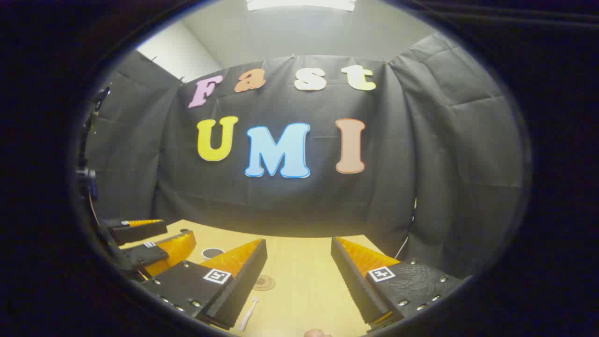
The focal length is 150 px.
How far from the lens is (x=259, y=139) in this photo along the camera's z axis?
717mm

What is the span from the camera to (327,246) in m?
0.612

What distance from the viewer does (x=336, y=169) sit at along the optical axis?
686mm

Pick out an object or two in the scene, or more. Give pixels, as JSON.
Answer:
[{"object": "toothbrush", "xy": [249, 313]}]

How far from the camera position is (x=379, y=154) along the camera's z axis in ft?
2.217

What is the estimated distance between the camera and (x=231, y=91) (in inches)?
28.67

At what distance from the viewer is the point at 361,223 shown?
2.284 feet

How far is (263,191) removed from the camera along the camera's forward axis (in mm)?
715

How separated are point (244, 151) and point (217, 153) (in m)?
0.166

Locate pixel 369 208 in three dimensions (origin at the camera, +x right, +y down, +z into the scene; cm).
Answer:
(35.2, 20.5, 68.7)

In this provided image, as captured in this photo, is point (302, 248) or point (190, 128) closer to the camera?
point (302, 248)

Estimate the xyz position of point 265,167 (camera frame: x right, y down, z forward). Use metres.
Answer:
(-0.173, -0.026, 0.719)

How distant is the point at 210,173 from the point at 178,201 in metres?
0.357

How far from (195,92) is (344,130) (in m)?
1.056

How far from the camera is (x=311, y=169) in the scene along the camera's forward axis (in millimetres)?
698

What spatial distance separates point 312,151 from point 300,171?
0.121 metres
